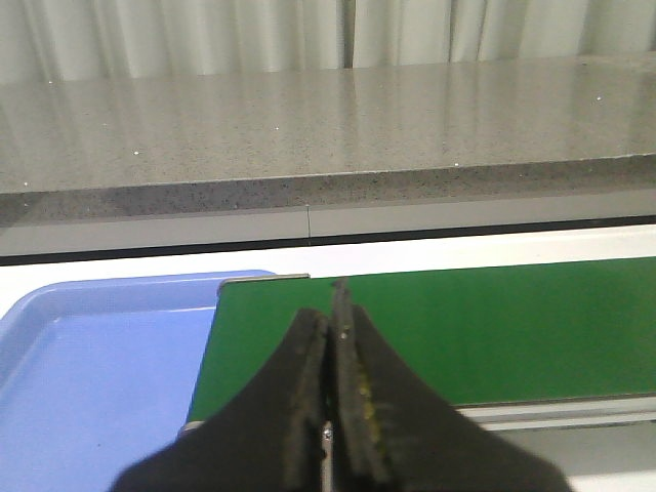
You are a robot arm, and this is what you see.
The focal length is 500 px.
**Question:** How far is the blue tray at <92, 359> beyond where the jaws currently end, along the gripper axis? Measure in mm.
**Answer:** About 286 mm, forward only.

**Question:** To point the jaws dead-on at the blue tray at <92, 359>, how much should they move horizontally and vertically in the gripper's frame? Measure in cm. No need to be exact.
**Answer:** The gripper should go 20 cm left and 20 cm down.

